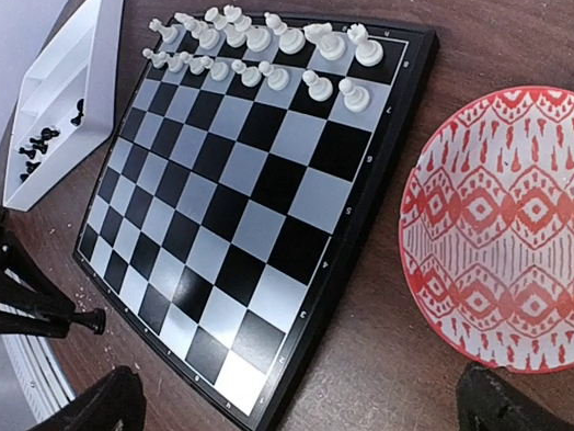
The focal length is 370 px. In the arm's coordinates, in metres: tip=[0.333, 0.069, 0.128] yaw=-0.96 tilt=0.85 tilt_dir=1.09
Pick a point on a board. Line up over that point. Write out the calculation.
Board: at (232, 211)
Going straight down, the gripper lands at: (396, 346)
Error right in the picture ~ -0.100 m
Error up in the picture ~ 0.089 m
Picture right, in the arm's axes = (cos(yaw), sin(yaw)) = (cos(-0.96), sin(-0.96)) = (0.574, -0.819)
Picture up, in the arm's axes = (-sin(yaw), cos(yaw)) = (0.819, 0.574)
Move = error right * picture right + error up * picture up = -0.100 * (0.574, -0.819) + 0.089 * (0.819, 0.574) = (0.015, 0.133) m
Target = tip + move = (0.333, 0.069) + (0.015, 0.133) = (0.348, 0.202) m
Distance to move = sqrt(0.015**2 + 0.133**2) = 0.134 m
Lined up to begin with (within 0.02 m)? 0.134 >= 0.02, so no
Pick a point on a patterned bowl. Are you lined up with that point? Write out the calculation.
Patterned bowl: at (519, 222)
Going straight down, the gripper lands at: (396, 346)
Error right in the picture ~ 0.073 m
Error up in the picture ~ 0.059 m
Picture right, in the arm's axes = (cos(yaw), sin(yaw)) = (cos(-0.96), sin(-0.96)) = (0.574, -0.819)
Picture up, in the arm's axes = (-sin(yaw), cos(yaw)) = (0.819, 0.574)
Move = error right * picture right + error up * picture up = 0.073 * (0.574, -0.819) + 0.059 * (0.819, 0.574) = (0.090, -0.026) m
Target = tip + move = (0.333, 0.069) + (0.090, -0.026) = (0.423, 0.043) m
Distance to move = sqrt(0.090**2 + (-0.026)**2) = 0.094 m
Lined up (within 0.02 m)? 0.094 >= 0.02, so no
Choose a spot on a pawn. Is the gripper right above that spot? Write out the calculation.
Pawn: at (320, 86)
Going straight down, the gripper lands at: (396, 346)
Error right in the picture ~ -0.027 m
Error up in the picture ~ 0.155 m
Picture right, in the arm's axes = (cos(yaw), sin(yaw)) = (cos(-0.96), sin(-0.96)) = (0.574, -0.819)
Picture up, in the arm's axes = (-sin(yaw), cos(yaw)) = (0.819, 0.574)
Move = error right * picture right + error up * picture up = -0.027 * (0.574, -0.819) + 0.155 * (0.819, 0.574) = (0.111, 0.111) m
Target = tip + move = (0.333, 0.069) + (0.111, 0.111) = (0.444, 0.180) m
Distance to move = sqrt(0.111**2 + 0.111**2) = 0.157 m
Lined up (within 0.02 m)? 0.157 >= 0.02, so no
